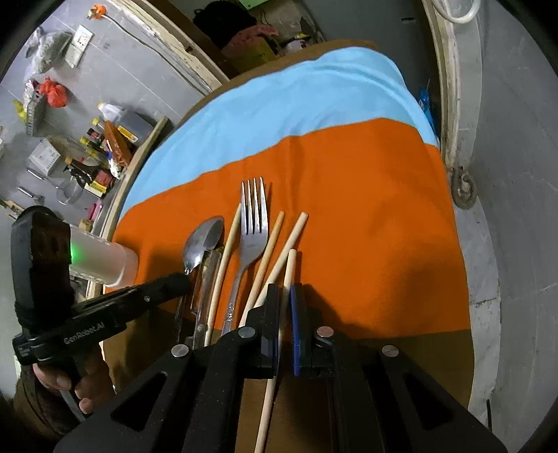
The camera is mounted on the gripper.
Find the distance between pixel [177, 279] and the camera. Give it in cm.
It's 15.3 cm away.
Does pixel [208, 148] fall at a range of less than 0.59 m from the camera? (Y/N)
Y
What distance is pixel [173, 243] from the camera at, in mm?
208 mm.
